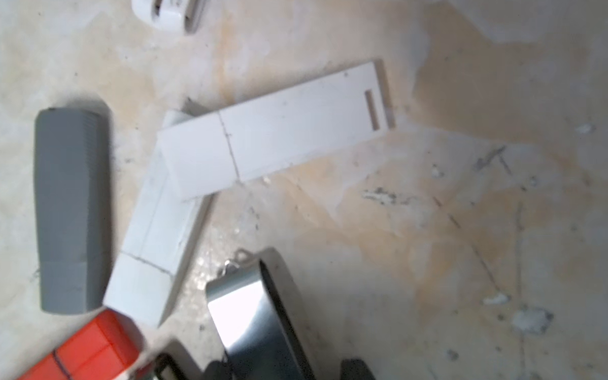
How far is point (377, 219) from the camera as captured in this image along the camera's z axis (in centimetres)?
9.5

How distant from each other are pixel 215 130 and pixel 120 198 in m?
0.037

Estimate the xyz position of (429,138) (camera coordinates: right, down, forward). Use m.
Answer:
(0.032, -0.013, 0.094)

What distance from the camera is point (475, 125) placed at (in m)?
0.093

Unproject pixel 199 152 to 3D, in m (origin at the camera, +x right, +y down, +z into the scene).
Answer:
(-0.027, -0.009, 0.084)

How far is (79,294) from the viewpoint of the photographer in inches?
3.50

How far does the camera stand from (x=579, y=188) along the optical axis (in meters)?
0.094

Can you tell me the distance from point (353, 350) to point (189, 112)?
0.077 m

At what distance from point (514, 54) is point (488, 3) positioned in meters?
0.014

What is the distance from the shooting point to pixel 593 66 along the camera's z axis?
3.65 inches

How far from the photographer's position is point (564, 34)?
0.303 ft

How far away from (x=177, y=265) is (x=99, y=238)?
0.078 ft

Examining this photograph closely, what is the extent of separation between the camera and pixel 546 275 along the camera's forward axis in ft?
0.313

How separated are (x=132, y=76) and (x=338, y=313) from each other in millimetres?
85

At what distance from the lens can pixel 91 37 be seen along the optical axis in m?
0.092

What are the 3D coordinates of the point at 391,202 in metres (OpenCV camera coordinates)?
(0.023, 0.003, 0.094)

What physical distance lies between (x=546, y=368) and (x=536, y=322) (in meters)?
0.012

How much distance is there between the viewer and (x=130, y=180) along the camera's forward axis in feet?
0.310
